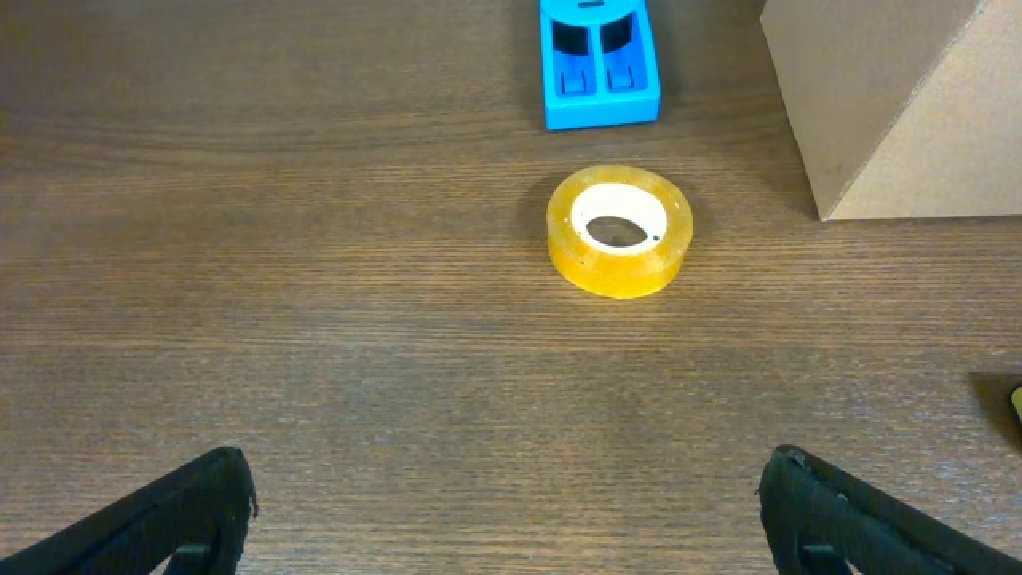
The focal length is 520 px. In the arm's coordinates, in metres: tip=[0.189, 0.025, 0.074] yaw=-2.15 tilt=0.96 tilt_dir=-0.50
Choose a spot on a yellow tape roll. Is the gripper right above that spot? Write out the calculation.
Yellow tape roll: at (623, 192)
Where the gripper would land: (539, 517)
Error right in the picture: about 0.037 m
Error up in the picture: about 0.120 m
Picture right, in the arm's axes = (cos(yaw), sin(yaw)) = (cos(-2.15), sin(-2.15)) = (-0.547, -0.837)
Picture up, in the arm's axes = (-sin(yaw), cos(yaw)) = (0.837, -0.547)
Move = error right * picture right + error up * picture up = 0.037 * (-0.547, -0.837) + 0.120 * (0.837, -0.547) = (0.080, -0.097) m
New position = tip + move = (0.189, 0.025) + (0.080, -0.097) = (0.269, -0.072) m
Distance to move = sqrt(0.080^2 + (-0.097)^2) = 0.126 m
Lined up (within 0.02 m)? 0.126 >= 0.02, so no
